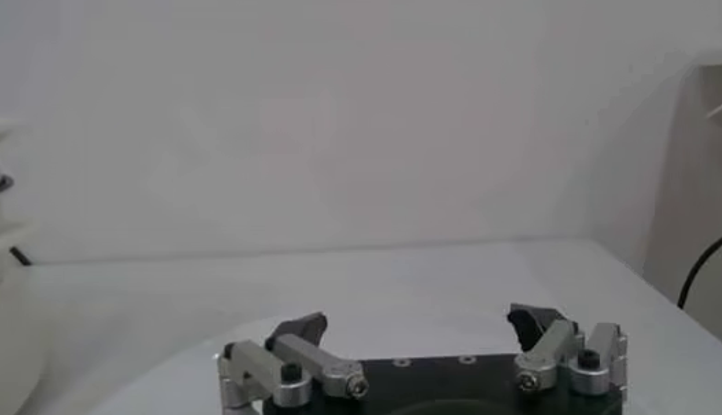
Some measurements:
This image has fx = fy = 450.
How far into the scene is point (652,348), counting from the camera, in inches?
12.7 inches.
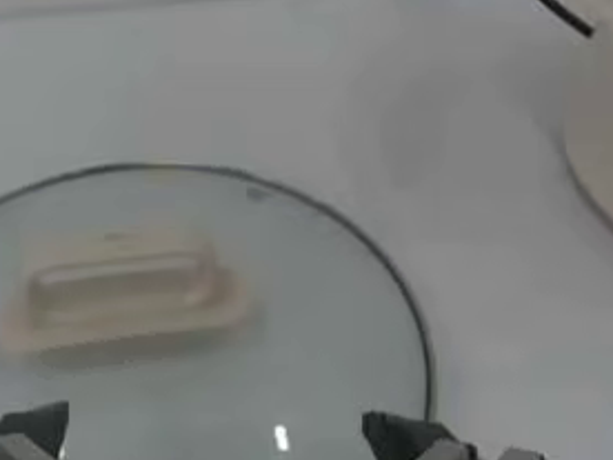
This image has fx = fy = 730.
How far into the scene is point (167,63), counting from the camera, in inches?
21.6 inches.
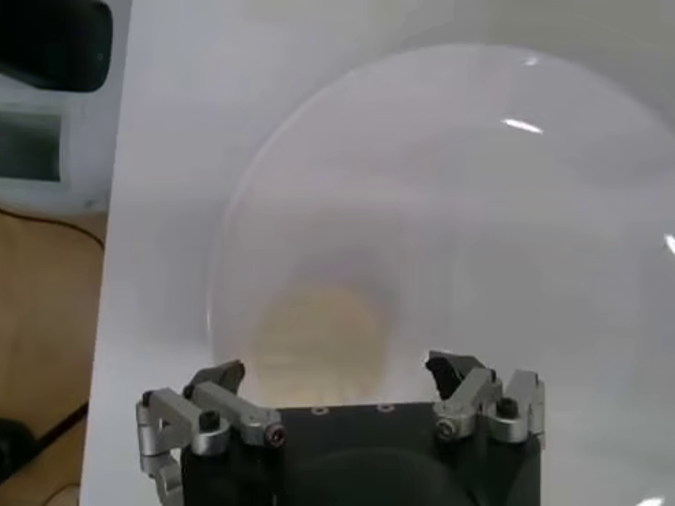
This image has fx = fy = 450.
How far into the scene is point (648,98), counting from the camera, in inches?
12.3 inches.
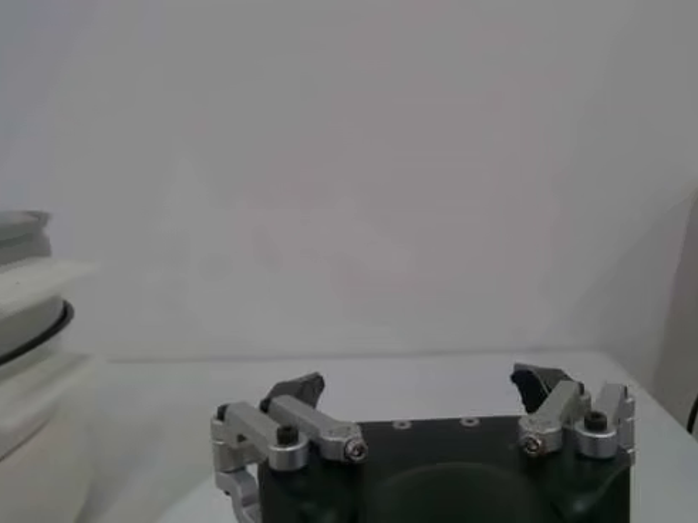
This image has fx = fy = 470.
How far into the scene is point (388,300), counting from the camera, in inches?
23.5 inches.
